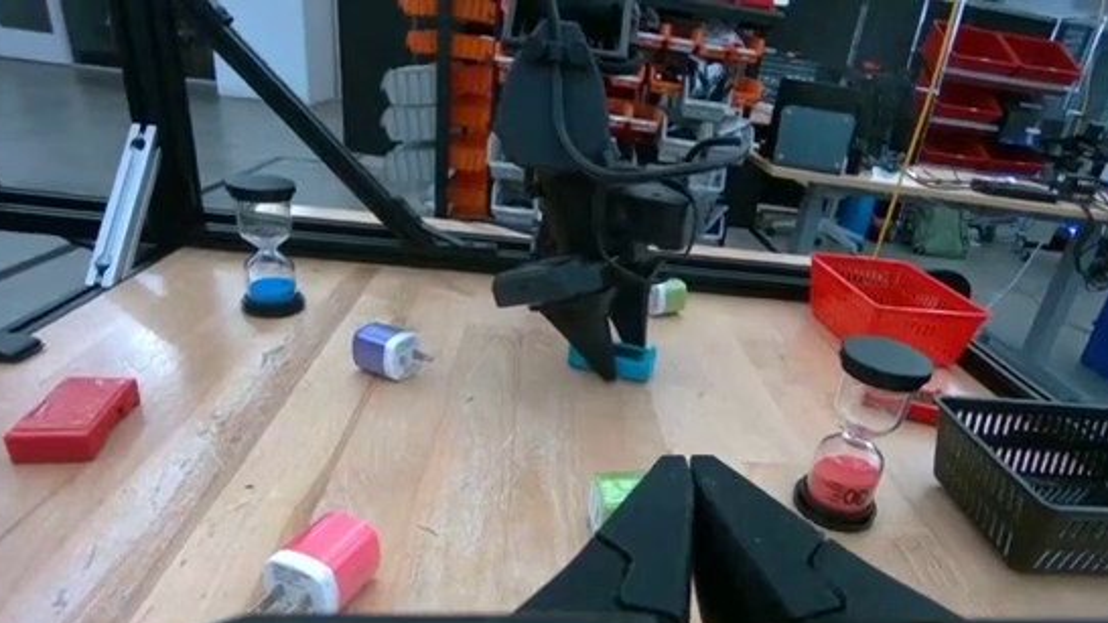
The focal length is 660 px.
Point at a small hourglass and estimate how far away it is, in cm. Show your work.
Position in the image: (260, 191)
Opposite edges: (259, 175), (270, 317)
Apparent size = √((270 − 259)² + (317 − 175)²) = 142 px
True size ≈ 10.4 cm
Distance = focal length × true size / apparent size = 660 × 10.4 / 142 = 48.3 cm
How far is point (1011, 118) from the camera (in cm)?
363.2
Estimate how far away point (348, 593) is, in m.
0.266
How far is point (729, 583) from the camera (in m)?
0.078
